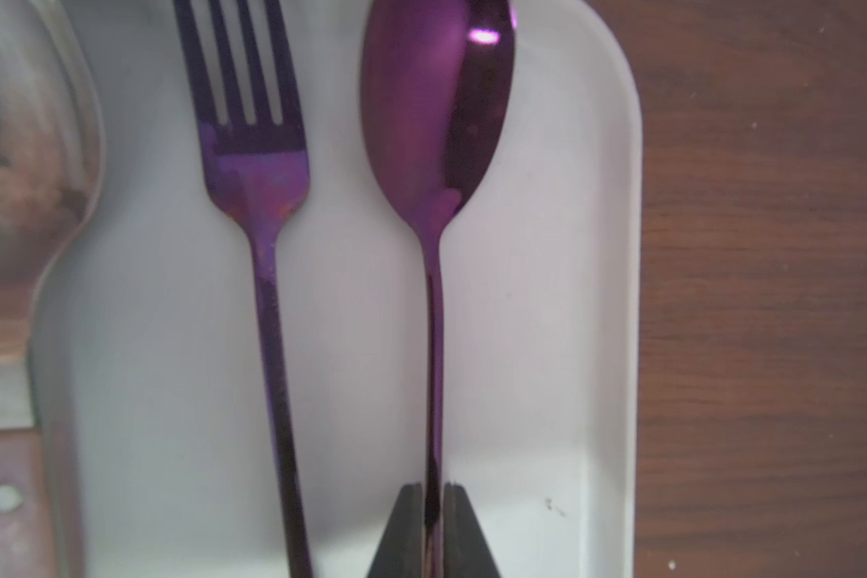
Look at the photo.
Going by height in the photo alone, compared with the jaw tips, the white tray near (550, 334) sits higher.
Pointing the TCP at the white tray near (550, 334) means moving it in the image up.
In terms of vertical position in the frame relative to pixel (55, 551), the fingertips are further up.
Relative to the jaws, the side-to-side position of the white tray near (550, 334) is 3.7 cm to the right.
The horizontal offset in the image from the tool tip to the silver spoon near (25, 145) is 7.9 cm to the left.
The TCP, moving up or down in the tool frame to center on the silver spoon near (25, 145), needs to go 8.1 cm up.
